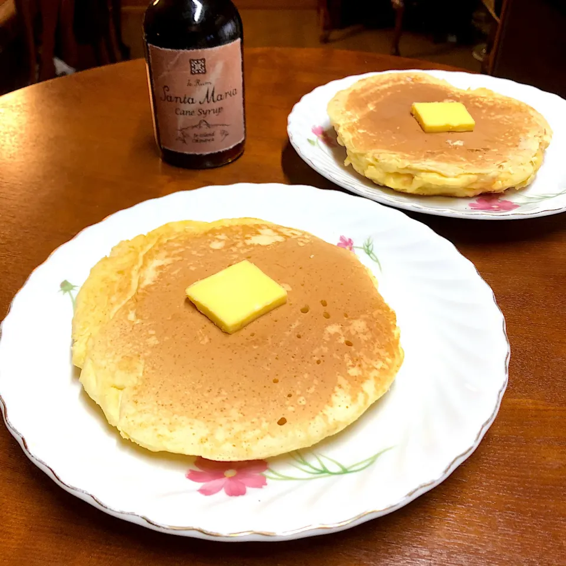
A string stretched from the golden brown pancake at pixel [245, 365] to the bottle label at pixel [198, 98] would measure 21.3 cm.
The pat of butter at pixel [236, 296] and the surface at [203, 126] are 17.9 cm apart.
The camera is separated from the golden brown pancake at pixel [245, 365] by 36.7 cm.
